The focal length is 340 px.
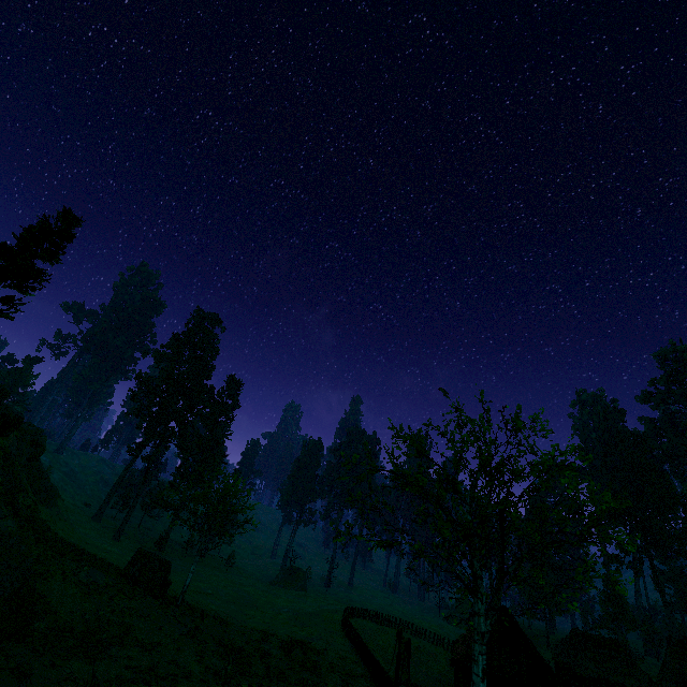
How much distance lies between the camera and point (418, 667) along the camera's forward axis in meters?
39.8

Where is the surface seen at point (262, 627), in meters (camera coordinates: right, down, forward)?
(-7.57, 26.53, 32.09)

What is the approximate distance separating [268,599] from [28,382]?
69.8m

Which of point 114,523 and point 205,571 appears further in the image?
point 114,523

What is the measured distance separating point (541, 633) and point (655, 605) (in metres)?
32.9

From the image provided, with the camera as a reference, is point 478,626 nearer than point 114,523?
Yes

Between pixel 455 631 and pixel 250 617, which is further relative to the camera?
pixel 455 631

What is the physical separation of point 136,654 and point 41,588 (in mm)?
6316

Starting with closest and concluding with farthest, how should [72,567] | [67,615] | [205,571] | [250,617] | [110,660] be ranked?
[110,660]
[67,615]
[72,567]
[250,617]
[205,571]

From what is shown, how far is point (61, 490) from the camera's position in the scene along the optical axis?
6762cm

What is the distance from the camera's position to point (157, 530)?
7388 cm

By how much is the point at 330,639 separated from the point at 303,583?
3425 cm

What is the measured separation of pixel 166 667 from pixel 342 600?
183 ft

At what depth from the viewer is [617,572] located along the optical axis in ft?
55.2

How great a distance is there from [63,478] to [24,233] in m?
66.0

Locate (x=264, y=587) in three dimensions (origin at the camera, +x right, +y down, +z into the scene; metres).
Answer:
(-13.53, 41.88, 58.91)

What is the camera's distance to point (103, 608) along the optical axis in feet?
66.8

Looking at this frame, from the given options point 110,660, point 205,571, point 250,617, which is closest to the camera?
point 110,660

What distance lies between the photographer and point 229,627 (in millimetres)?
27125

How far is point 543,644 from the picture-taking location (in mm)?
60375

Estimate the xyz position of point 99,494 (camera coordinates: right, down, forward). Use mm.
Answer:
(-56742, 35043, 79812)

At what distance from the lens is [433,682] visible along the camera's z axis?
117ft

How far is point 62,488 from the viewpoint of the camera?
6825 centimetres
